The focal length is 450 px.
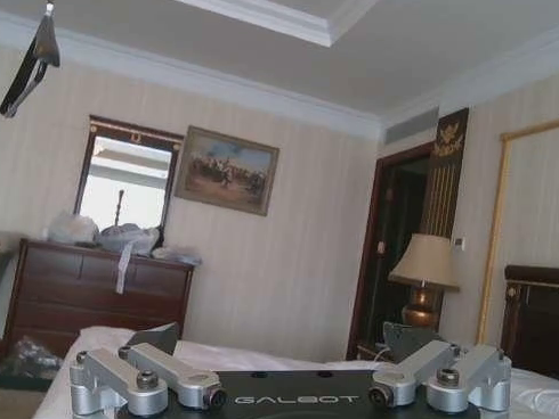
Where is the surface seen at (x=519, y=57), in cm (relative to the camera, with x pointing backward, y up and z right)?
(-282.1, 92.3, 145.5)

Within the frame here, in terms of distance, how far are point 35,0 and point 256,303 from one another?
2.820 metres

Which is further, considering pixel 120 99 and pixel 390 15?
pixel 120 99

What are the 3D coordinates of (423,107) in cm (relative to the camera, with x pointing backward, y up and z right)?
(-368.8, 81.6, 115.3)

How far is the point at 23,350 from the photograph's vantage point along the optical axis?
278.1 cm

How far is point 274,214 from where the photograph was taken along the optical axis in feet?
13.024

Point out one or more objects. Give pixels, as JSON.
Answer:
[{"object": "dark clothes hanger", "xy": [34, 55]}]

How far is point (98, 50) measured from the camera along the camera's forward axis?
3.592 m

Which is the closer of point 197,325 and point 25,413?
point 25,413

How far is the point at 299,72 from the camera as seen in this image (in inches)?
142.18

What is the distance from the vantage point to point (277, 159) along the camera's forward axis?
157.94 inches

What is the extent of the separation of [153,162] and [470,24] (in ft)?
7.936

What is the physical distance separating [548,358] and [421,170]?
6.507ft

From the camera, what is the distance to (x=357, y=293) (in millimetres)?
4118

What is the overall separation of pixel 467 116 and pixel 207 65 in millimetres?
2049

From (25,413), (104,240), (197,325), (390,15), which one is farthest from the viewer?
(197,325)

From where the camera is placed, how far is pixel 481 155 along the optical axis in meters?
2.978

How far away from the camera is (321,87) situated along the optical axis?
385.5 cm
